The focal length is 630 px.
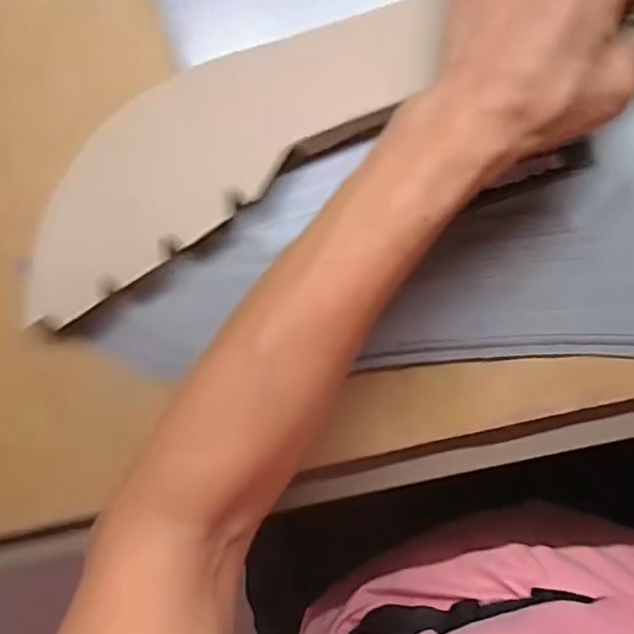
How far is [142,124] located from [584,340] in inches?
9.29

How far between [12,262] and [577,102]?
275mm

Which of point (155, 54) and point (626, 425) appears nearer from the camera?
point (626, 425)

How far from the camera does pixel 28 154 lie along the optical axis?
0.347 meters

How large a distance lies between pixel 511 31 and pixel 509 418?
0.167 metres

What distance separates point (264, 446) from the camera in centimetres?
24.5

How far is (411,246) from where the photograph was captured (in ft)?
0.802

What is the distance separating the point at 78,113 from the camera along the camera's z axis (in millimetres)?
339

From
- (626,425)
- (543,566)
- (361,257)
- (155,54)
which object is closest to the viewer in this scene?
(361,257)

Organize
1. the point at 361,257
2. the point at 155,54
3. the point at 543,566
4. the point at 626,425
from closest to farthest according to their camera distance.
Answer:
the point at 361,257 < the point at 626,425 < the point at 155,54 < the point at 543,566

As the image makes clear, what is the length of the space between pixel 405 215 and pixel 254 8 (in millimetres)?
148

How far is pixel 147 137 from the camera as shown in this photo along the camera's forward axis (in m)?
0.328

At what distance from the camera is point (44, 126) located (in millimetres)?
347

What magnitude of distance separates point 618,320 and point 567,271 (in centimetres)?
3.5

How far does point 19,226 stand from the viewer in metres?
0.346

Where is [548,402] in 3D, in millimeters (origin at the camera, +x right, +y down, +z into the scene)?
(116, 43, 301)

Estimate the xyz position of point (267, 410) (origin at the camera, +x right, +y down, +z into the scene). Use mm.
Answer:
(-17, 37, 242)

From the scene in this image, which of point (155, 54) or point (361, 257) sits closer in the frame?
point (361, 257)

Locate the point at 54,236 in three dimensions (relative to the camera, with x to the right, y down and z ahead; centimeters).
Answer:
(-12.3, -3.5, 33.2)

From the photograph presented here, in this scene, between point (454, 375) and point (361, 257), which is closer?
point (361, 257)

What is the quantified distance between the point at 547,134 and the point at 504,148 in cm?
2.0

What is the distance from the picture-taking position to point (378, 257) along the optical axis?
0.801 feet

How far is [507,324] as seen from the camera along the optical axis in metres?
0.308
